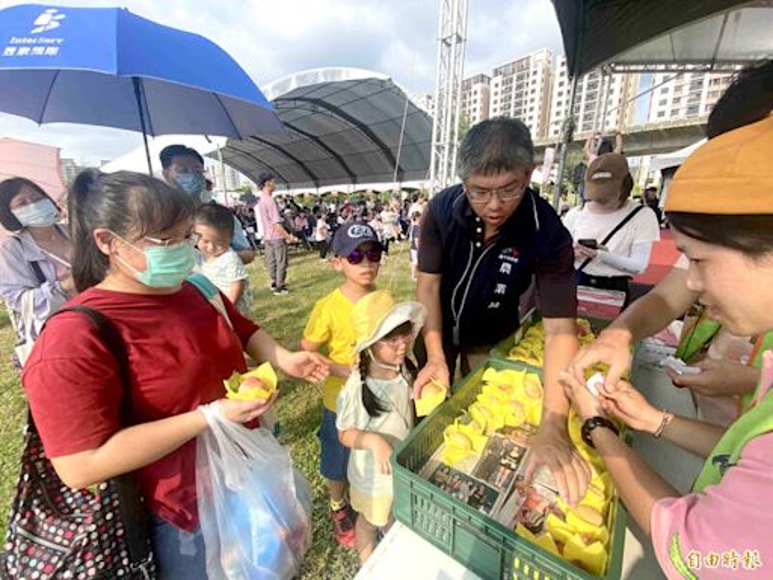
Question: the blue face mask at (163, 265) further than 0.5 m from cam
Answer: yes

Question: the boy wearing black cap at (340, 352) further than 0.7 m from cam
Answer: yes

Question: the woman wearing face mask at (610, 227) further than 3 m from cam
Answer: no

Question: the black baseball cap at (352, 237) further than 3 m from cam
Answer: no

Question: the eyeglasses at (500, 192) further than 0.52 m from cam
Answer: yes

Question: the point at (483, 139) further than 2.8 m from cam
Answer: no

